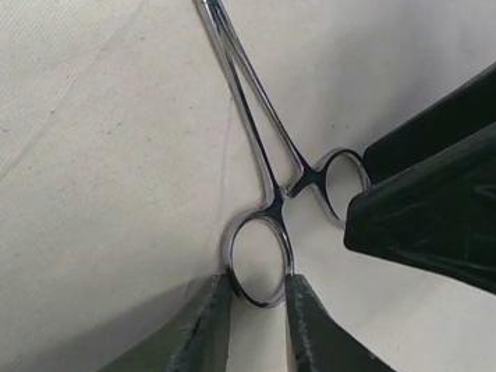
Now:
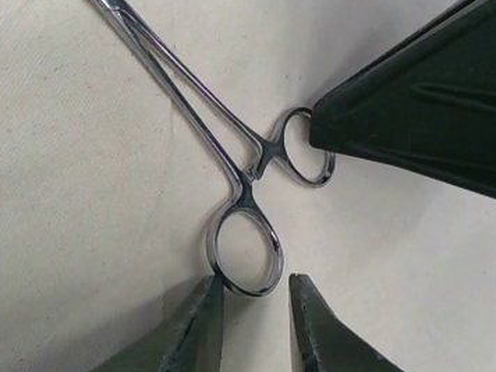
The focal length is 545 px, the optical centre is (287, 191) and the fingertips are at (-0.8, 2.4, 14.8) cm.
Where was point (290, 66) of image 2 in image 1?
[338, 116]
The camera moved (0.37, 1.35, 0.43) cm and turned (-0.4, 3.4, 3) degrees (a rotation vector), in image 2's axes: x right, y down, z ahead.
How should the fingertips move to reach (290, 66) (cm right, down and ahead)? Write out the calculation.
Same point in image 1: (338, 116)
Lens distortion: small
Corrected for the turn = (338, 116) rotated by (0.4, -3.4, -3) degrees = (301, 111)
Parallax in y = 111 - 66 = 45 px
Pixels from centre = 111 - 191 = -80 px
Depth = (focal length * move down - pixels from centre * move ahead) / parallax = (545 * 1.35 - (-80) * 0.43) / 45 = (735.75 - (-34.4)) / 45 = 770.15 / 45 = 17.1 cm
Right of the camera = (x - centre x) * depth / focal length = (290 - 287) * 17.1 / 545 = 0.1 cm
Down from the camera = (y - centre y) * depth / focal length = (66 - 191) * 17.1 / 545 = -3.9 cm
Offset = (right, down, depth) - fingertips = (0.1, -3.9, 17.1) - (-0.8, 2.4, 14.8) = (0.9, -6.3, 2.3) cm
Between the fingers? no
